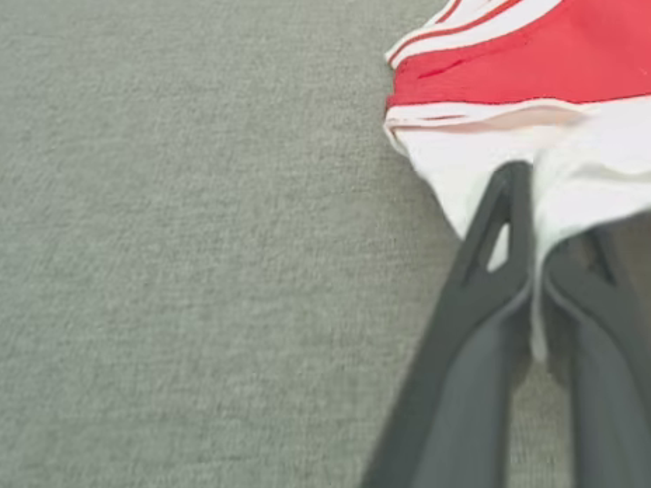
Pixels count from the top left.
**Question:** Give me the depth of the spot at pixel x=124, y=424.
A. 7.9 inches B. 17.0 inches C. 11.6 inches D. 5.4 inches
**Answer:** A

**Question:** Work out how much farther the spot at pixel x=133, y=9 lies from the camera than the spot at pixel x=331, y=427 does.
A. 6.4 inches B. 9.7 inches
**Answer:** A

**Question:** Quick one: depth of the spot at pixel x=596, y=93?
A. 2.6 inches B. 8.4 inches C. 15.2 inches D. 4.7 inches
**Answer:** B

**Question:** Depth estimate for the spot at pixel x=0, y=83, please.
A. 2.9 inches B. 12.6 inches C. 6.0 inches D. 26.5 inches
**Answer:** B

